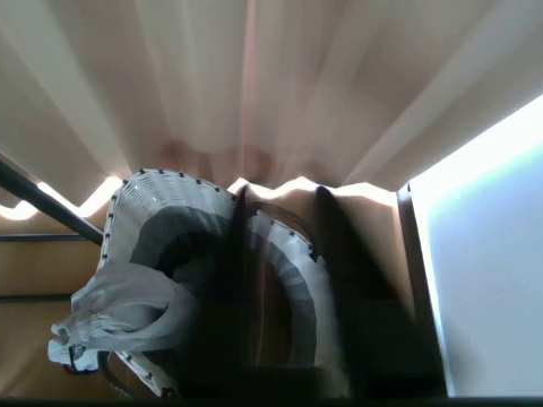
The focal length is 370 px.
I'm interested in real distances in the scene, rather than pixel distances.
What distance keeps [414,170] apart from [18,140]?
3.123ft

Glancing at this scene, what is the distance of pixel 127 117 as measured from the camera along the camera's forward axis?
0.65 meters

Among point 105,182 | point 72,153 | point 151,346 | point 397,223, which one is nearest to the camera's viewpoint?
point 151,346

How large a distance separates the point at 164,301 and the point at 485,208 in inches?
28.21

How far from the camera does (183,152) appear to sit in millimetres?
833

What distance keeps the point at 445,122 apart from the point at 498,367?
555mm

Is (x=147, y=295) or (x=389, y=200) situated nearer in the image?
(x=147, y=295)

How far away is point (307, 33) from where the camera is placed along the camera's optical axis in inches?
20.77

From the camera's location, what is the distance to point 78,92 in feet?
1.87

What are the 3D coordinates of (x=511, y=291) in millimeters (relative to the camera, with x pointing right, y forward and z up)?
(503, 779, -184)

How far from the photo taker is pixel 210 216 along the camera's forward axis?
0.79 m

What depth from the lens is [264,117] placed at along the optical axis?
74.7 cm

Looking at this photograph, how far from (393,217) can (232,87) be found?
74.7 centimetres

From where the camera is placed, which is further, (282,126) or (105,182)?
(105,182)

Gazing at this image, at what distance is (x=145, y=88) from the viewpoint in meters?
0.59

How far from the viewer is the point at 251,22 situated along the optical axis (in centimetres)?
48.9

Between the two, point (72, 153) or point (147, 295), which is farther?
point (72, 153)

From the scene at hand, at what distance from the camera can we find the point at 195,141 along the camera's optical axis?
79.2 centimetres

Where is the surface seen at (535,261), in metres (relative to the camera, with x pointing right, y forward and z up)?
(0.513, 0.723, -0.113)

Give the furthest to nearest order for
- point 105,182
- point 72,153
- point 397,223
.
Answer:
point 397,223 → point 105,182 → point 72,153

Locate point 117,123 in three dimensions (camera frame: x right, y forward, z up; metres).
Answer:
(-0.289, 0.671, 0.149)

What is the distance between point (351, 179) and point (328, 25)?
639 millimetres

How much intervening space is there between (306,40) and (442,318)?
82.7cm
